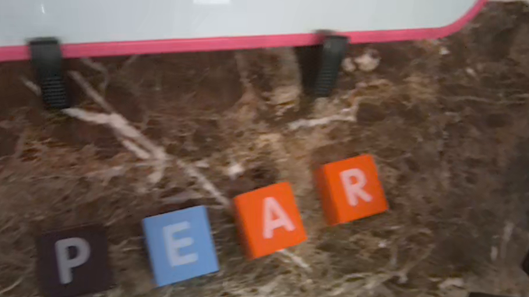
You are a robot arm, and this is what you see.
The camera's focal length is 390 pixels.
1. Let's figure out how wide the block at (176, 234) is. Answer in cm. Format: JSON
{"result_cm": 3.0}
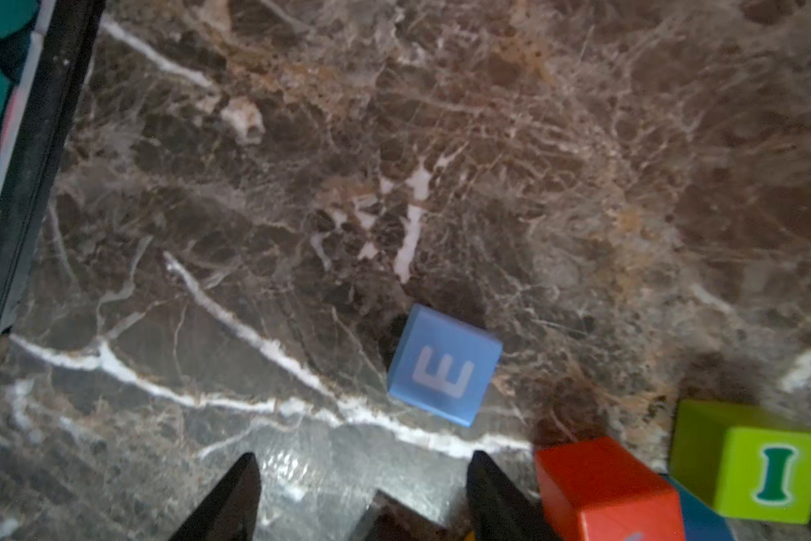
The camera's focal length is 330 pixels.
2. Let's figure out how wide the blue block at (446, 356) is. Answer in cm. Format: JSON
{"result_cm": 3.2}
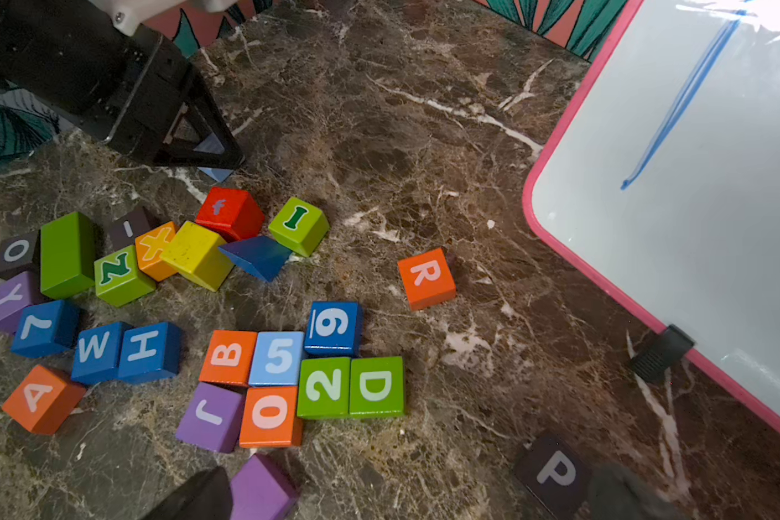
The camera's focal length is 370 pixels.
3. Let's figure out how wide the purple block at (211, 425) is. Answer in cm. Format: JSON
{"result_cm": 3.2}
